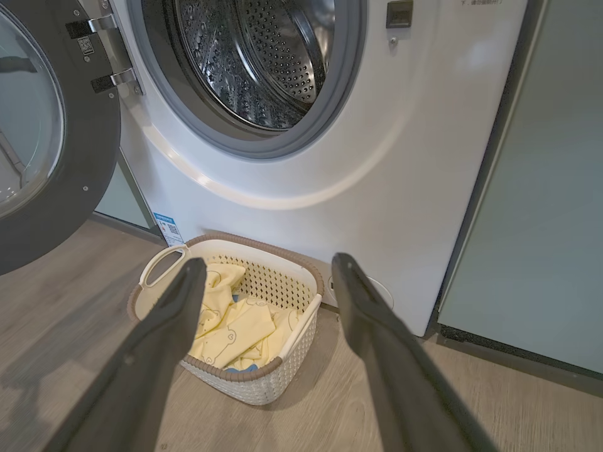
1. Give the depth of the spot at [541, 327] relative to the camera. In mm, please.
The range from the camera to the spot at [541, 327] is 412 mm.
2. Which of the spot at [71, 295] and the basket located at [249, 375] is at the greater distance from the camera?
Between the spot at [71, 295] and the basket located at [249, 375], the more distant from the lens is the spot at [71, 295].
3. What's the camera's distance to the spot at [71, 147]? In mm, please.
In this image, the depth of the spot at [71, 147] is roughly 404 mm.
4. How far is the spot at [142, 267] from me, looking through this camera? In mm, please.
From the lens, the spot at [142, 267] is about 759 mm away.
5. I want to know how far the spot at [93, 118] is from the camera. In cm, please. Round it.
Measured from the camera, the spot at [93, 118] is 42 cm away.
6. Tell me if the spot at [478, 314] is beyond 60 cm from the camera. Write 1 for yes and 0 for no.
0
